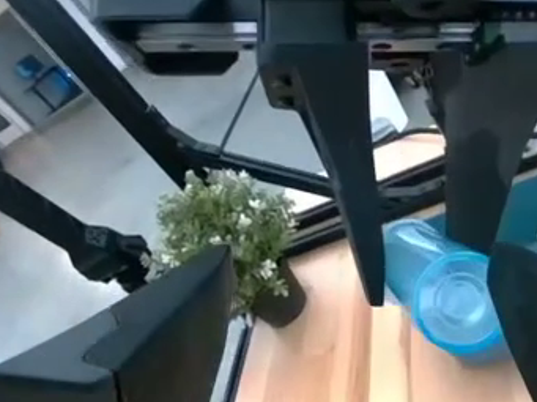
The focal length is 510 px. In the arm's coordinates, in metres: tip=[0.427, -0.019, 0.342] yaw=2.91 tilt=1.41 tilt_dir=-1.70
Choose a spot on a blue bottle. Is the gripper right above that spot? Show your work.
Blue bottle: pixel (452, 303)
Spot straight below the gripper: (396, 307)
Gap right in the picture ≈ 0.012 m
Gap up in the picture ≈ -0.001 m
Picture right, in the arm's axes = (cos(yaw), sin(yaw)) = (cos(2.91), sin(2.91)) = (-0.973, 0.230)
Picture up, in the arm's axes = (-sin(yaw), cos(yaw)) = (-0.230, -0.973)
Move = gap right × picture right + gap up × picture up = 0.012 × (-0.973, 0.230) + (-0.001) × (-0.230, -0.973) = (-0.011, 0.004) m
Goal = tip + move = (0.427, -0.019) + (-0.011, 0.004) = (0.416, -0.015) m
Distance to move = √((-0.011)² + 0.004²) = 0.012 m
Lined up (within 0.02 m)? 0.012 < 0.02, so yes
